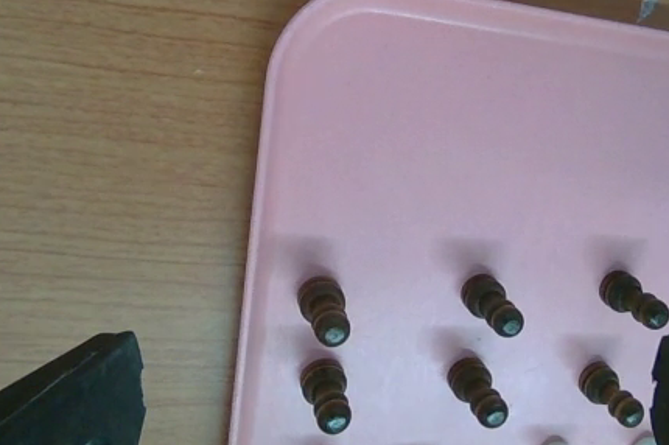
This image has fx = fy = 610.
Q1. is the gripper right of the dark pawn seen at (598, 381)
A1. no

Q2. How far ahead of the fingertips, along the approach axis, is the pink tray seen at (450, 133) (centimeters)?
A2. about 12.3 cm

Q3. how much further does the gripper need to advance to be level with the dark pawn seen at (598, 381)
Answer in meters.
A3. about 0.111 m

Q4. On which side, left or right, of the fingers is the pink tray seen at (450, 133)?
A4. right

